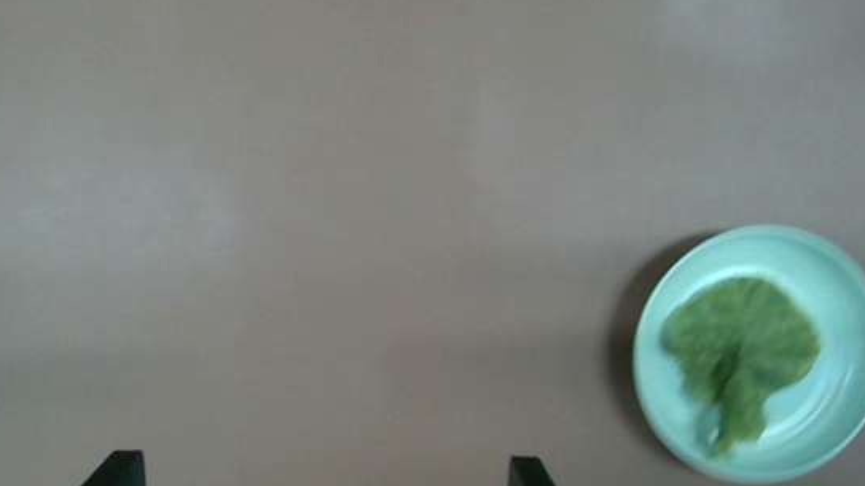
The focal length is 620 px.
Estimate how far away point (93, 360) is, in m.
0.497
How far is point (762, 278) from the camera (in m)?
0.494
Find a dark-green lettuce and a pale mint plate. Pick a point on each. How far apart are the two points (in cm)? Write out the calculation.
Dark-green lettuce: at (739, 343), depth ≈ 48.5 cm
Pale mint plate: at (827, 421), depth ≈ 49.1 cm
Offset in the image plane ≈ 9.8 cm
Depth offset = 49.1 − 48.5 = 0.6 cm
Distance = √(offset in the image plane² + depth offset²) = √(9.8² + 0.6²) = 9.8 cm
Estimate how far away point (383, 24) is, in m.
0.495
